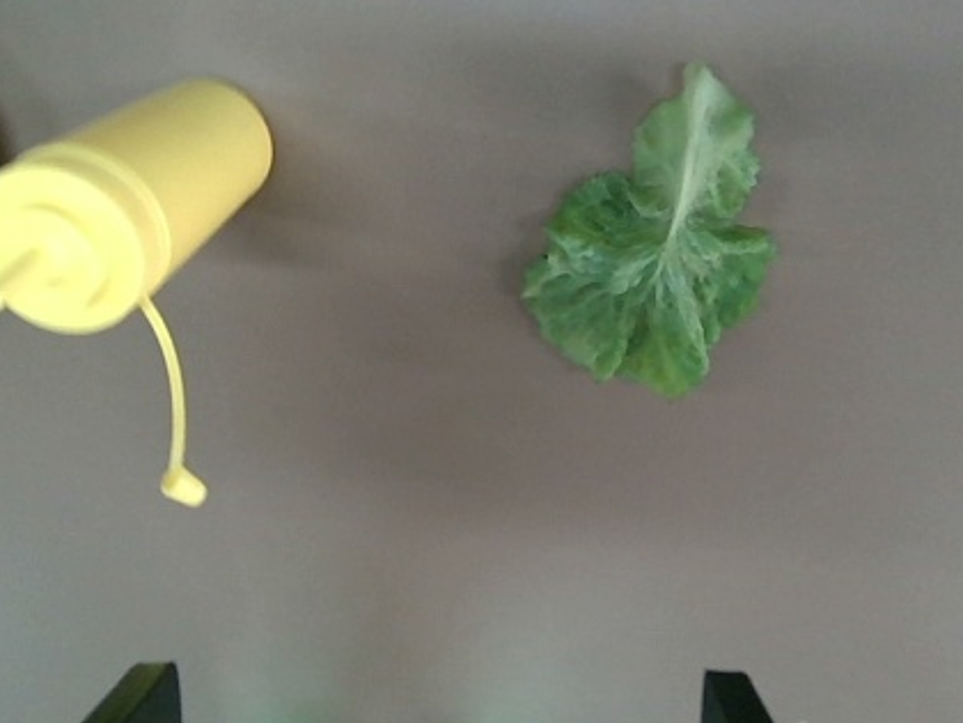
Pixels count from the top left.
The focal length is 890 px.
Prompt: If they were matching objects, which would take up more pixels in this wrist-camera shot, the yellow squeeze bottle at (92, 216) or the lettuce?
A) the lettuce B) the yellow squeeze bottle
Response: B

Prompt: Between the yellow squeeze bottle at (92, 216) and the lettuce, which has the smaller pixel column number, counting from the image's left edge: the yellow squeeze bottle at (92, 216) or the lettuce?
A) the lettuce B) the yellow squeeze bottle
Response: B

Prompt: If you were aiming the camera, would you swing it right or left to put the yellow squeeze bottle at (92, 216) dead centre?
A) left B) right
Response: A

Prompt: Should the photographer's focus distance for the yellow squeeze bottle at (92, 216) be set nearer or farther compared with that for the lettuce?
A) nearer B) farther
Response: A

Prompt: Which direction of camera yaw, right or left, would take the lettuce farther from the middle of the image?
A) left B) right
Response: A

